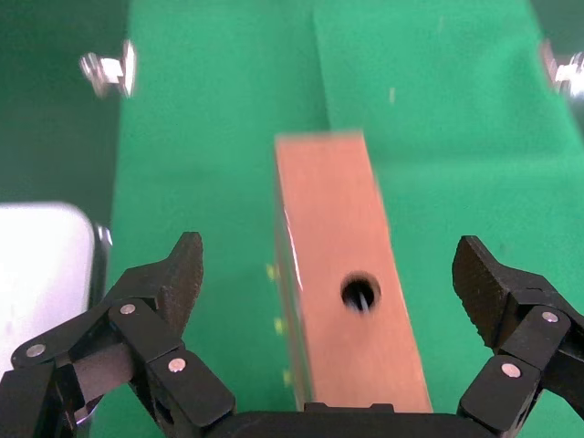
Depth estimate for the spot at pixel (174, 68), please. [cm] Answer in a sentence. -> The distance from the camera to the spot at pixel (174, 68) is 55 cm.
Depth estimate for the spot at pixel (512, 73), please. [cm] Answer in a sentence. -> The distance from the camera to the spot at pixel (512, 73) is 54 cm.
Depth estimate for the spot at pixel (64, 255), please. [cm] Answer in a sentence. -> The distance from the camera to the spot at pixel (64, 255) is 48 cm.
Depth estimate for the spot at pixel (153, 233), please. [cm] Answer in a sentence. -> The distance from the camera to the spot at pixel (153, 233) is 47 cm.
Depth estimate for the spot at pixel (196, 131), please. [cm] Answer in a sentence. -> The distance from the camera to the spot at pixel (196, 131) is 52 cm.
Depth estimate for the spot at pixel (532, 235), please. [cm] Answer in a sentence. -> The distance from the camera to the spot at pixel (532, 235) is 45 cm.
